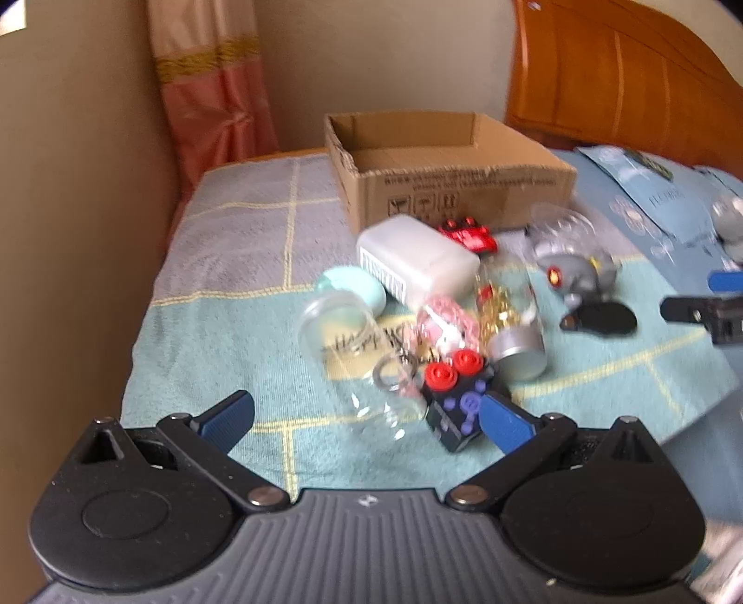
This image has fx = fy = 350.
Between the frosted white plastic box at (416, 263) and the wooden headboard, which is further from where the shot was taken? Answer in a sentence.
That's the wooden headboard.

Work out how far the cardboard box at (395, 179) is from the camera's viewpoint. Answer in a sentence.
Its depth is about 0.275 m.

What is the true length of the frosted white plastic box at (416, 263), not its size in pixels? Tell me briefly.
Probably 0.096 m.

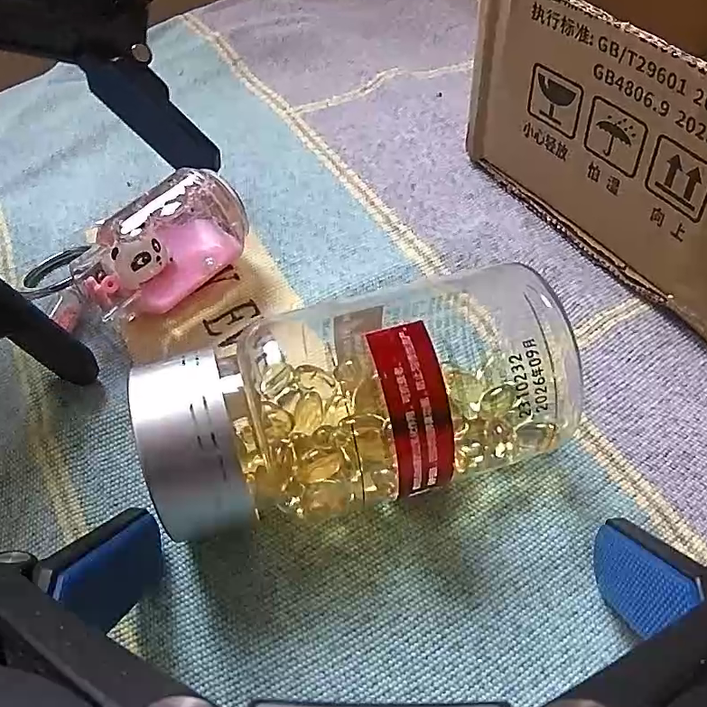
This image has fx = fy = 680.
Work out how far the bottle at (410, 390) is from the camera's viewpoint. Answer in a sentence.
Its depth is about 0.132 m.

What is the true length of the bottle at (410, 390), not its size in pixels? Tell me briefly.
Probably 0.094 m.

